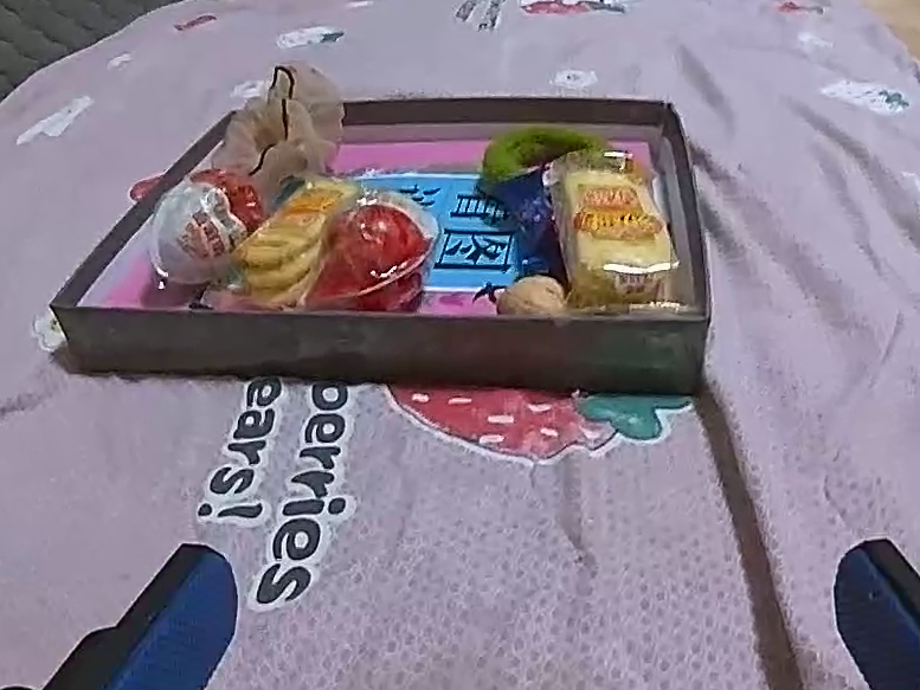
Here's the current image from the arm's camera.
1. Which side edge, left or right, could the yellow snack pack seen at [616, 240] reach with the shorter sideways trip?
Right
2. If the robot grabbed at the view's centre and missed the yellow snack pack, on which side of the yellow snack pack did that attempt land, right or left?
Left
